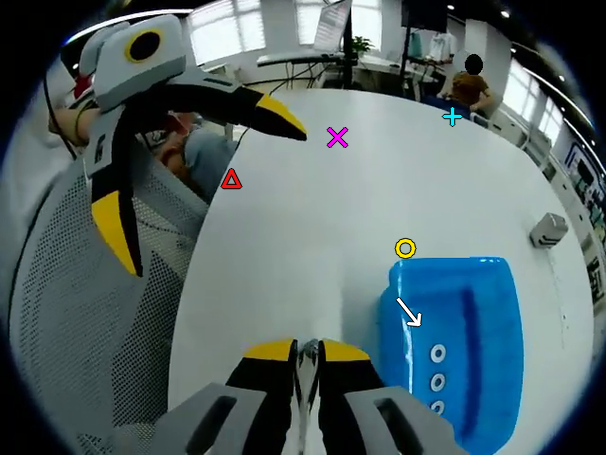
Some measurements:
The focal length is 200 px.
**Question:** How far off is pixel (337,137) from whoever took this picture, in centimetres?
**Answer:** 28.1

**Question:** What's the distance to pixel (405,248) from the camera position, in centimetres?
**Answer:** 17.4

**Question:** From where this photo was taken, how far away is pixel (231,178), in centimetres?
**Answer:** 23.7

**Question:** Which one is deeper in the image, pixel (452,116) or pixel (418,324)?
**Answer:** pixel (452,116)

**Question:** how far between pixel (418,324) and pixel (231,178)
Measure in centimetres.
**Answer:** 26.1

